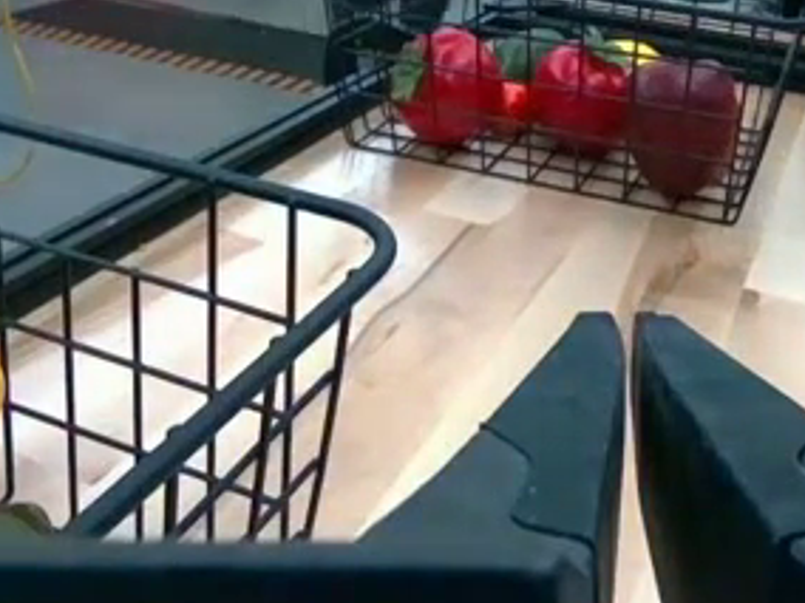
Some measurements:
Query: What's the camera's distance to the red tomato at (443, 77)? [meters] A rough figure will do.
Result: About 0.54 meters
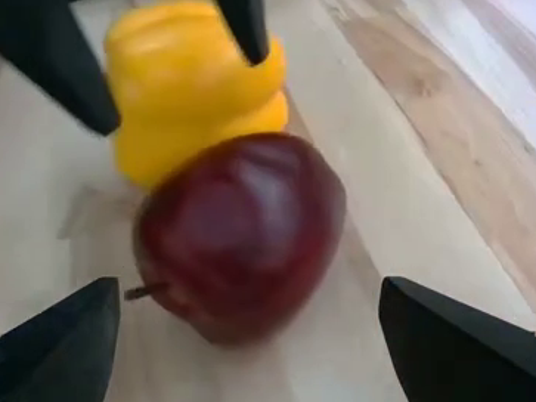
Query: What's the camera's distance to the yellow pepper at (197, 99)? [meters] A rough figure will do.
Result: About 0.18 meters
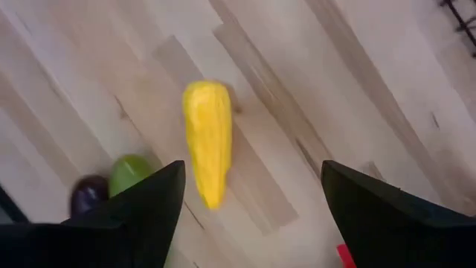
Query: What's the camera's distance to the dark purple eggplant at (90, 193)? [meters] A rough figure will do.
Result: About 0.24 meters
